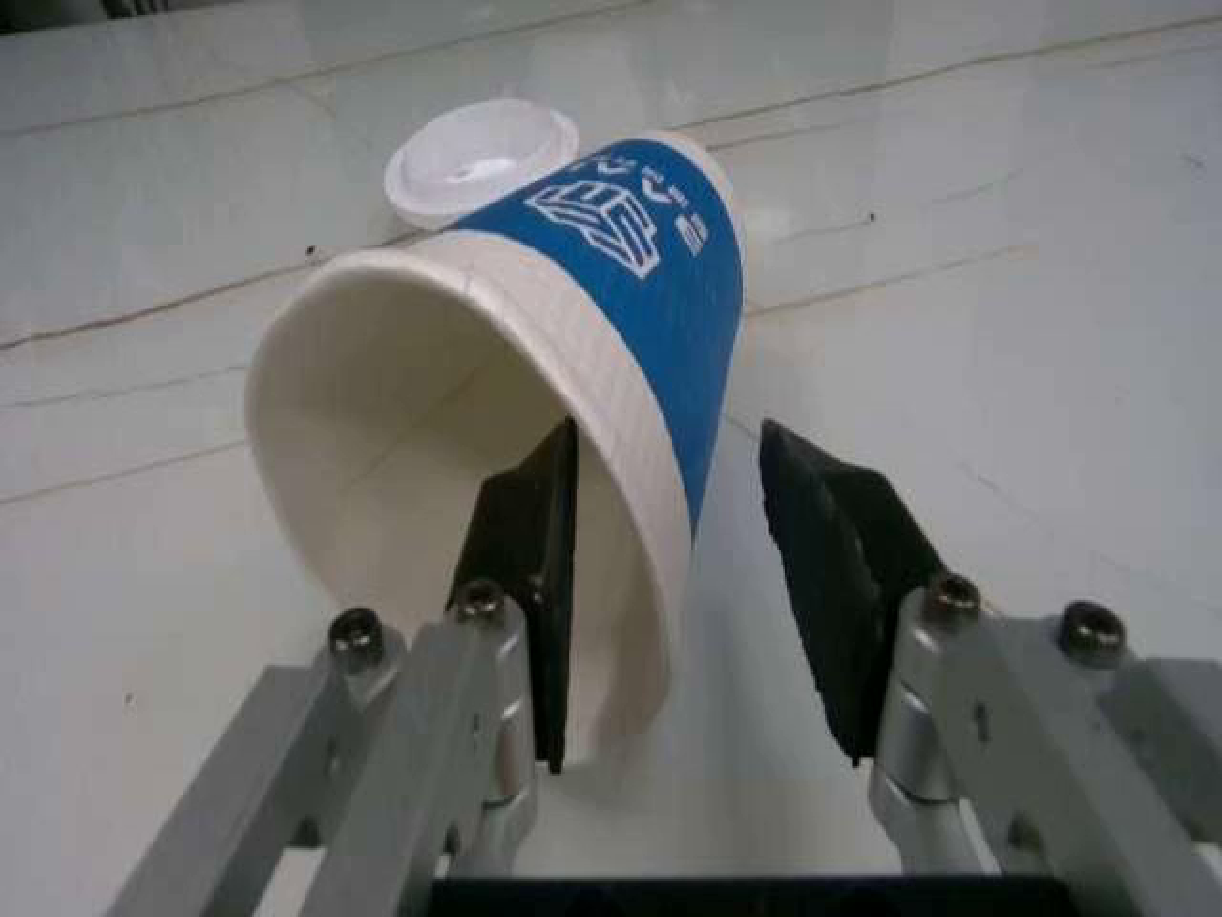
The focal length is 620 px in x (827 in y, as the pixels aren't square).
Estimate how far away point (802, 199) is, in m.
0.26
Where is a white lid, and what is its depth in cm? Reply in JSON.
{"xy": [482, 151], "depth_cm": 32.8}
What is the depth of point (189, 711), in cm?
14.4
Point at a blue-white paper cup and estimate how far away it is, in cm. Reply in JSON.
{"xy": [634, 249], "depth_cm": 12.9}
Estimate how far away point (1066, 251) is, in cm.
21.5
